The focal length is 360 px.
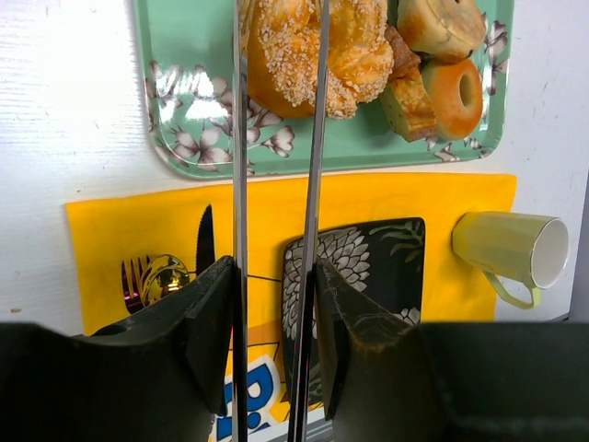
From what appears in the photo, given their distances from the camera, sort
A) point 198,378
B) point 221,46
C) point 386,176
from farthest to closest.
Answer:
point 386,176, point 221,46, point 198,378

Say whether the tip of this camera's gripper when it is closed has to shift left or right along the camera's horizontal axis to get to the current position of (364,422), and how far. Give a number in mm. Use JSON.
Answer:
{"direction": "right", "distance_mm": 19}

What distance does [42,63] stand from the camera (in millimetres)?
252

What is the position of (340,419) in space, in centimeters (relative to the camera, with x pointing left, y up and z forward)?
(-1.1, -3.8, 7.1)

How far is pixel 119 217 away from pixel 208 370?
0.223 meters

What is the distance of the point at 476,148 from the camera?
0.480 metres

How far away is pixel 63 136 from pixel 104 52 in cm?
7.0

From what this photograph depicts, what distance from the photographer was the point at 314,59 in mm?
265

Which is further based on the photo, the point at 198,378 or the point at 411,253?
the point at 411,253

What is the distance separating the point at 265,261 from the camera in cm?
35.5

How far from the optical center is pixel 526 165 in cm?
54.7

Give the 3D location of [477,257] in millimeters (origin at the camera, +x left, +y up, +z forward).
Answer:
(-237, -41, 449)

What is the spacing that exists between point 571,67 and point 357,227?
476 millimetres

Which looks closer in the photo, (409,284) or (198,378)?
(198,378)

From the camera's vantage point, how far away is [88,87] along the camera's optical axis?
0.877 feet

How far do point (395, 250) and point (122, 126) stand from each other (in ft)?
1.034

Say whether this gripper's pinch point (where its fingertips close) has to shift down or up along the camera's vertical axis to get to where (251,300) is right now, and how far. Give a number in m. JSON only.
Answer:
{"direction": "down", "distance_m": 0.059}

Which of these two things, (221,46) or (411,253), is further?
(411,253)

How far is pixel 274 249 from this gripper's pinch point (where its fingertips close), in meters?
0.208

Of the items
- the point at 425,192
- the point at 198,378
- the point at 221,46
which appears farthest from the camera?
the point at 425,192

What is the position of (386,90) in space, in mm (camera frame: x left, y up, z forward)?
(-93, 125, 336)

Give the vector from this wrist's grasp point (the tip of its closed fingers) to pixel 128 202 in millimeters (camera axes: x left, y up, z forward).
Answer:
(122, 35, 138)

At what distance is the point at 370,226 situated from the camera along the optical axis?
1.278 feet

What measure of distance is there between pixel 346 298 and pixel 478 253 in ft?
1.360

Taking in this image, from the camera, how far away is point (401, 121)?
347 millimetres

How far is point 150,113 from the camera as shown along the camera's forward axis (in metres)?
0.278

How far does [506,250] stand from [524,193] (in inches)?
7.91
